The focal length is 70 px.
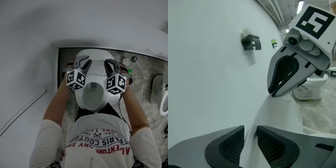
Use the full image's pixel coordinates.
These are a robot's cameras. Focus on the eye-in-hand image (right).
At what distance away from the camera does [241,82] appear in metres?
0.50

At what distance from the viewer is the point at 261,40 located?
0.94 m

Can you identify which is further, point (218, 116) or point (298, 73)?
point (218, 116)

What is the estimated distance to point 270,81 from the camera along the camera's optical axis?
0.15 metres

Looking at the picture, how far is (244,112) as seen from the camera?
0.48m

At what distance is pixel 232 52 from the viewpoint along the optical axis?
0.46 meters

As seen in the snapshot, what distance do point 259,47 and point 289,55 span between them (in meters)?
0.56

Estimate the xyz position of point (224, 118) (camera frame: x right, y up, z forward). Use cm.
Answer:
(-16.0, -19.9, 34.1)

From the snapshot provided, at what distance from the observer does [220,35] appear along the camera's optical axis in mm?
385

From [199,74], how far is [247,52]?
46.6 centimetres

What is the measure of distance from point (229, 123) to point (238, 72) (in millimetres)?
355

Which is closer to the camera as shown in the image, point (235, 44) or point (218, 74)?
point (218, 74)

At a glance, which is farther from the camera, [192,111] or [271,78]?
[192,111]

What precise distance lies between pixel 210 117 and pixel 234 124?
182 millimetres

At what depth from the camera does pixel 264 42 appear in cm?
104.0

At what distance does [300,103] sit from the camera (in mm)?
1036

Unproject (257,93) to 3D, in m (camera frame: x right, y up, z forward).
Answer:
(0.052, -0.091, 0.669)
